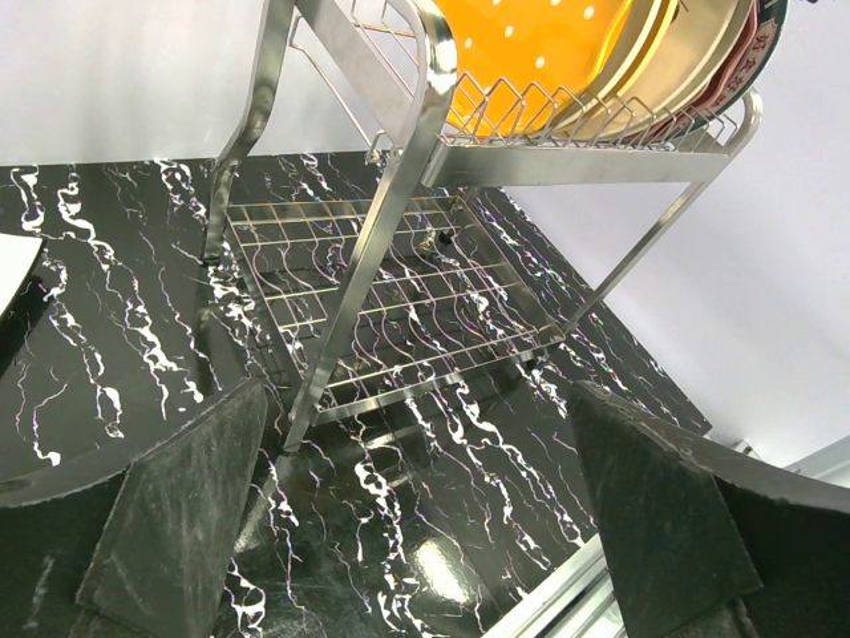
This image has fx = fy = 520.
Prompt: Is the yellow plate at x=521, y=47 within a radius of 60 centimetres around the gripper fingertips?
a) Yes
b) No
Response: a

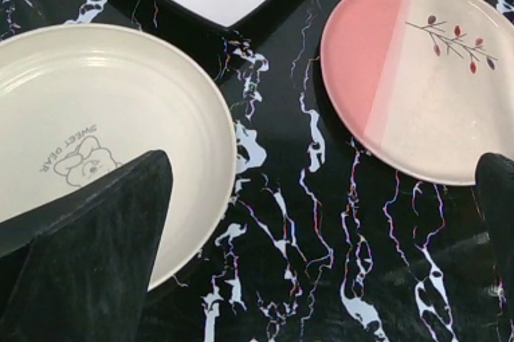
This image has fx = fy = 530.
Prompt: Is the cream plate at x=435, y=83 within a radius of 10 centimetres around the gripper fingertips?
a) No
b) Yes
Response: a

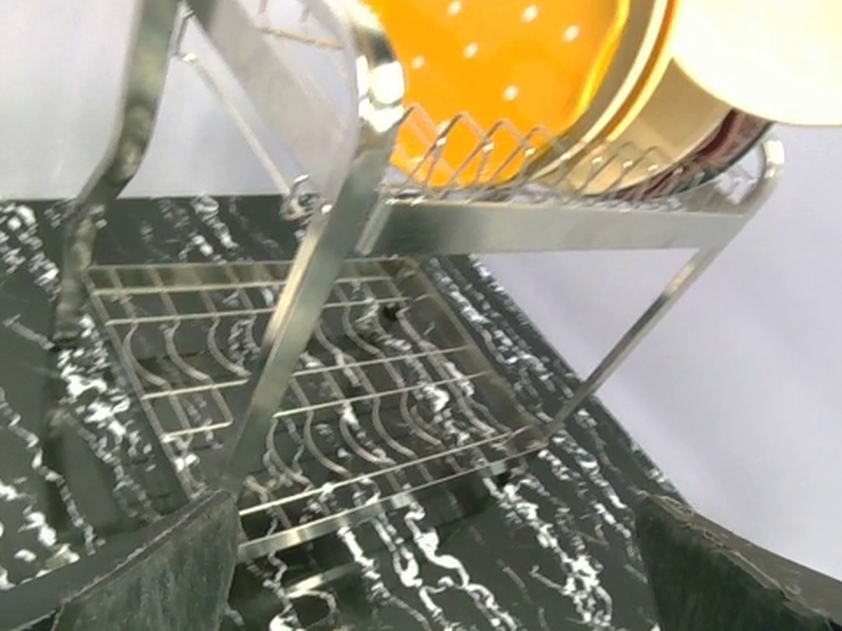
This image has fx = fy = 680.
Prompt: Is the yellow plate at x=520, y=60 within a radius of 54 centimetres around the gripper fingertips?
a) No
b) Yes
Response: b

